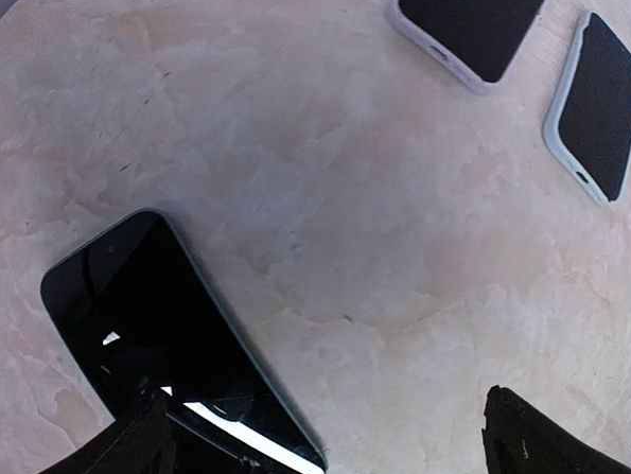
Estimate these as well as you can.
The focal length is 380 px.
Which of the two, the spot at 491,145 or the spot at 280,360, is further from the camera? That would be the spot at 491,145.
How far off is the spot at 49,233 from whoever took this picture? About 14.1 cm.
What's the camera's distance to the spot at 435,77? Approximately 17.7 cm.
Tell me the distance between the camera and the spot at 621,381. 19.9 cm or so.
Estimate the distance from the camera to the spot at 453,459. Approximately 17.1 cm.
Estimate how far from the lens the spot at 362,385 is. About 16.3 cm from the camera.
